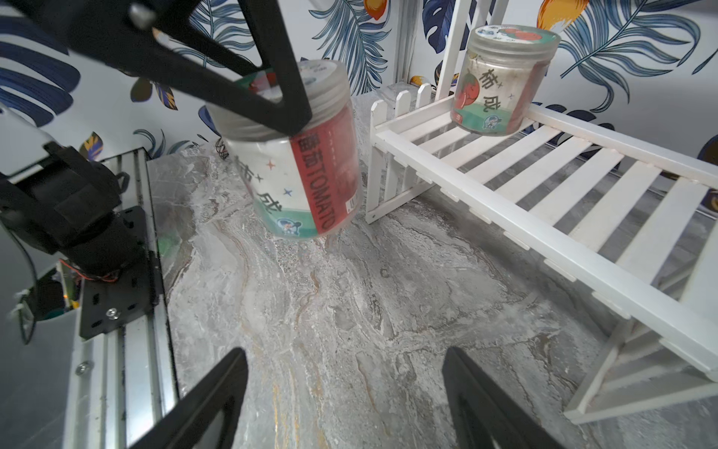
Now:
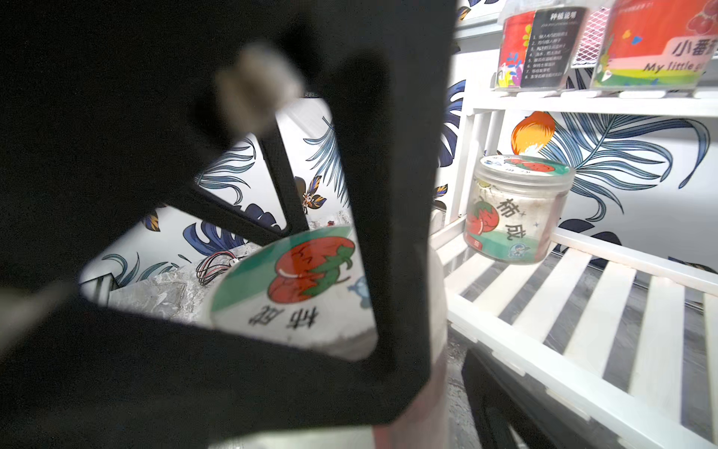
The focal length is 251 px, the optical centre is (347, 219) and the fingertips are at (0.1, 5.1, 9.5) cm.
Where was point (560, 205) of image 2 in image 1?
[538, 78]
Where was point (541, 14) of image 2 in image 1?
out of view
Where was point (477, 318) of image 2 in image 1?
[437, 167]
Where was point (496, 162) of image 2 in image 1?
[489, 32]
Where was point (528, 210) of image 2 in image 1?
[505, 81]
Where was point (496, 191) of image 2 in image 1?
[481, 62]
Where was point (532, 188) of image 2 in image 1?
[512, 57]
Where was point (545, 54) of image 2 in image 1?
out of view
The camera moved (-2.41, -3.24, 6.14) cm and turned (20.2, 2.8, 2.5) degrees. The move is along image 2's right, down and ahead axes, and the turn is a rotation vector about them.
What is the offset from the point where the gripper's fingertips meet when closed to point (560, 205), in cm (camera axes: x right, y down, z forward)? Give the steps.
Same point in image 1: (538, 78)
Lens distortion: small
With the camera's turn undone = (538, 78) rotated by (-20.2, -2.8, -2.5) degrees = (495, 175)
Parallax in x = 495 - 560 = -65 px
Pixels from centre = 495 - 347 = 148 px
Depth = (focal length × move right - pixels from centre × move ahead) / parallax = (251 × (-2.41) - 148 × 6.14) / (-65) = (-604.91 - 908.72) / (-65) = -1513.63 / (-65) = 23.3 cm
Right of the camera = (x - centre x) × depth / focal length = (560 - 347) × 23.3 / 251 = 19.8 cm
Down from the camera = (y - centre y) × depth / focal length = (205 - 219) × 23.3 / 251 = -1.3 cm
Offset = (right, down, depth) - fingertips = (19.8, -1.3, 23.3) - (0.1, 5.1, 9.5) = (19.7, -6.4, 13.8) cm
Between the fingers? no
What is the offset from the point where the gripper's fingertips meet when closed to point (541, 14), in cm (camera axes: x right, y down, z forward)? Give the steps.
Same point in image 1: out of view, so can't triangulate
Estimated depth ≈ 19.5 cm
Right of the camera ≈ 15.2 cm
Down from the camera ≈ -14.8 cm
Offset = (right, down, depth) - fingertips = (15.2, -14.8, 19.5) - (0.1, 5.1, 9.5) = (15.1, -19.9, 10.0) cm
Between the fingers? no
